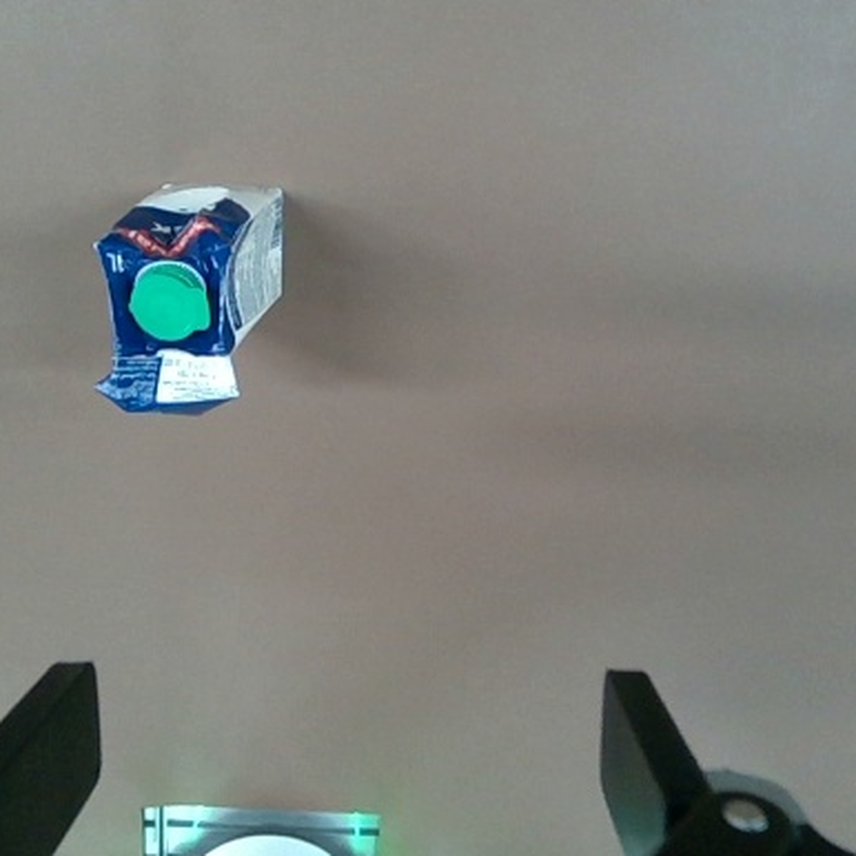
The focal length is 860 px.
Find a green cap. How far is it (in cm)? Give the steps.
Position in the image: (171, 296)
Endpoints: (169, 262), (169, 340)
Size in the image = 340 − 262 = 78 px
Actual size ≈ 3.4 cm
Distance from the camera = focal length × actual size ÷ size in the image = 860 × 3.4 ÷ 78 = 37.5 cm
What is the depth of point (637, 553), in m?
0.635
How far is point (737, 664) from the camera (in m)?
0.671
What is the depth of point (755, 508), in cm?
62.6
